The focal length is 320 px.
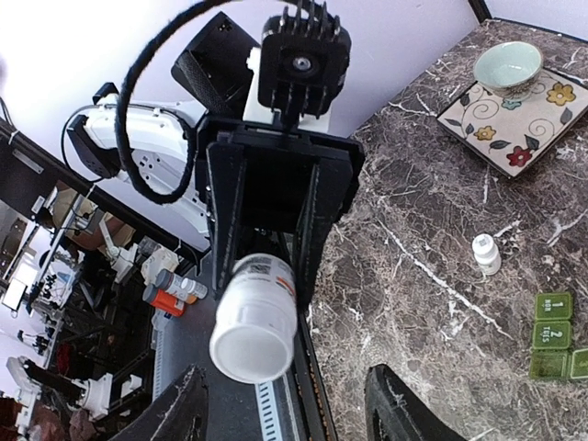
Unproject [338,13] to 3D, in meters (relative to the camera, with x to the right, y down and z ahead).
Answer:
(0.112, -0.437, 0.558)

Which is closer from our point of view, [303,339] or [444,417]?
[444,417]

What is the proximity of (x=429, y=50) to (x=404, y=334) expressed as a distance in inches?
25.42

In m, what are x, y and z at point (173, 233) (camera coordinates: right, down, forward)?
(-0.306, 0.034, 0.824)

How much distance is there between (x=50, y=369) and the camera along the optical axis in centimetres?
213.6

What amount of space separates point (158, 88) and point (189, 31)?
5.52 inches

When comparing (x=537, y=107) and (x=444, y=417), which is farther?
(x=537, y=107)

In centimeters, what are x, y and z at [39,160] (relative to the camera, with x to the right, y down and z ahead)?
(-60.0, -14.9, 59.6)

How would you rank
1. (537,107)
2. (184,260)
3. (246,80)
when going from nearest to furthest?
1. (246,80)
2. (537,107)
3. (184,260)

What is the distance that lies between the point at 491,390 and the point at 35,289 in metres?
3.769

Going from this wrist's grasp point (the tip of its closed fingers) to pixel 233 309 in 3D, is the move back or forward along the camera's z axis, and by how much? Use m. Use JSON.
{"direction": "forward", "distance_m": 0.018}

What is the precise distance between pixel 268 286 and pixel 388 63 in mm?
690

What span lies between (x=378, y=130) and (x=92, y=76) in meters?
0.626

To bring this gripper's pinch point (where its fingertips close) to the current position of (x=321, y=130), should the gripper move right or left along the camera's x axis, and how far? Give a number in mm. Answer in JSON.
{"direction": "right", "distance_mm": 22}

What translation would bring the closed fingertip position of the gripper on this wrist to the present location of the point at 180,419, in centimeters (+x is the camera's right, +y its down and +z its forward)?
(-2.7, -0.2, -2.7)

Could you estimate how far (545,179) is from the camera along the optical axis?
30.9cm

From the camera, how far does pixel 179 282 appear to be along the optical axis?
0.727 meters

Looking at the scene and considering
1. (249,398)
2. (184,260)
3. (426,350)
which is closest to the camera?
(426,350)

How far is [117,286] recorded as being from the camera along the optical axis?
344.6cm

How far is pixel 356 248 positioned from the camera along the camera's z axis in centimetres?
49.6

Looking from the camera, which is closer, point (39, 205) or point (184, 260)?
point (39, 205)

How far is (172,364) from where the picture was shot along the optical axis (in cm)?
68.1

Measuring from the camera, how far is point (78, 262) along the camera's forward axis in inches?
117.58

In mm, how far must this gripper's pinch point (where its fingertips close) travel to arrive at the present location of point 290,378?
391

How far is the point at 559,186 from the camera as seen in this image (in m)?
0.290

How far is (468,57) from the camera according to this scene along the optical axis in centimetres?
52.4

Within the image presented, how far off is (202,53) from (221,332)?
19.0 cm
